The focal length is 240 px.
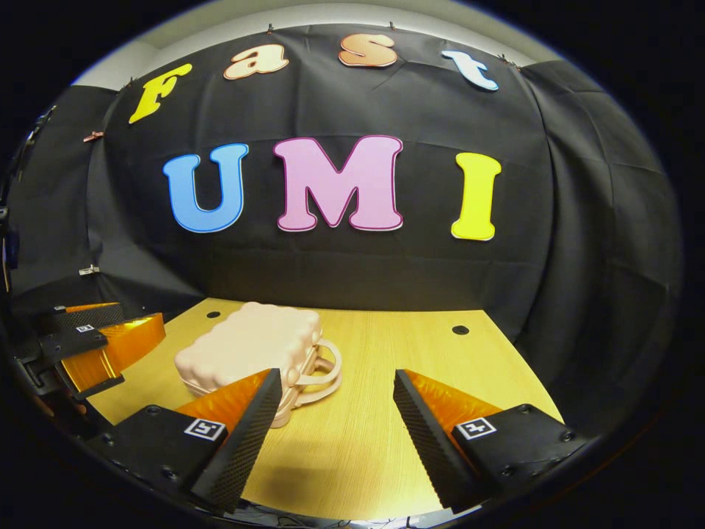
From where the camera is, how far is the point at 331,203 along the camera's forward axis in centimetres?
65.0

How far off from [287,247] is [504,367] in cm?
75.0

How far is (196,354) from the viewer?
0.314 meters

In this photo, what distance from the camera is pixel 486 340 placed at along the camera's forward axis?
2.007 ft

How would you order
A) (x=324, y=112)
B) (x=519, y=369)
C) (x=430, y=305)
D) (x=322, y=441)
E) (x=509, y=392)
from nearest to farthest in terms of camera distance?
1. (x=322, y=441)
2. (x=509, y=392)
3. (x=519, y=369)
4. (x=324, y=112)
5. (x=430, y=305)

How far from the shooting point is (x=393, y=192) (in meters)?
0.639

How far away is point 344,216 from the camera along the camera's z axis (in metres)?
0.666

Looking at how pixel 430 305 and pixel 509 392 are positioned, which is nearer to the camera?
pixel 509 392

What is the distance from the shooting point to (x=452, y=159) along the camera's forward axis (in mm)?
603

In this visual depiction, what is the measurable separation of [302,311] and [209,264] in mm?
476

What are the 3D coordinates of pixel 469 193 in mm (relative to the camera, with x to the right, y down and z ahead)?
(367, -249, 638)

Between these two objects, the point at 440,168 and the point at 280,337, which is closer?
the point at 280,337

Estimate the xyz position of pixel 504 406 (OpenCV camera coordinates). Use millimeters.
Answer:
(335, 332, 331)

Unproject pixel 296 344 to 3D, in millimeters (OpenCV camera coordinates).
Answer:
(-101, 167, 398)

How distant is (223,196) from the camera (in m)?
0.631

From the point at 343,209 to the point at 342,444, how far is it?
64.1 cm

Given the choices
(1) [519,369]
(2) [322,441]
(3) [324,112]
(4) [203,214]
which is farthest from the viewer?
(4) [203,214]

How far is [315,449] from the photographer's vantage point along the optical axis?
0.275m

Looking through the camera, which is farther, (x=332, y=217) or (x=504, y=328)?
(x=504, y=328)

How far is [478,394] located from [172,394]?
2.259 ft

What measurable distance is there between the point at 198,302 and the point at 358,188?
82.1cm

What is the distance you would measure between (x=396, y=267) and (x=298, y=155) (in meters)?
0.483

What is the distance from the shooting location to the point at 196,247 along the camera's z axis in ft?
2.333
